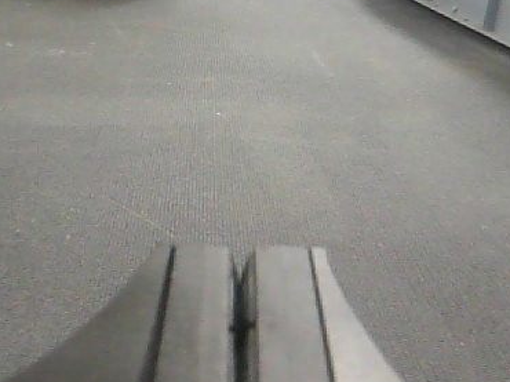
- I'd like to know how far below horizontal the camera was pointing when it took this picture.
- 27 degrees.
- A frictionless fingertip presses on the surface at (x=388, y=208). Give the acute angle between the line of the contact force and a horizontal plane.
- 90 degrees.
